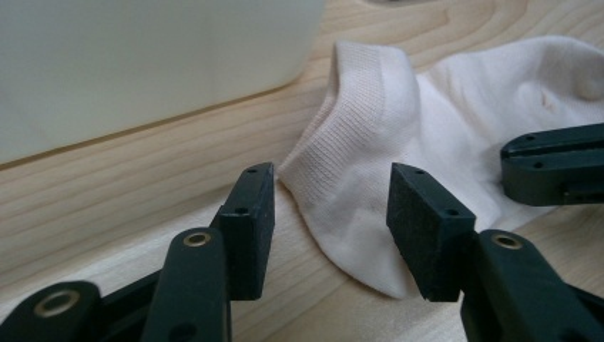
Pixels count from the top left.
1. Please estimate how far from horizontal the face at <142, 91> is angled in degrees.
86°.
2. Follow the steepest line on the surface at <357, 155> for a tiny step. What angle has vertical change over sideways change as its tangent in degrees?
51°.
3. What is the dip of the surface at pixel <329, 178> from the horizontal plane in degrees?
32°.
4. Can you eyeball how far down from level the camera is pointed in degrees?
59°.
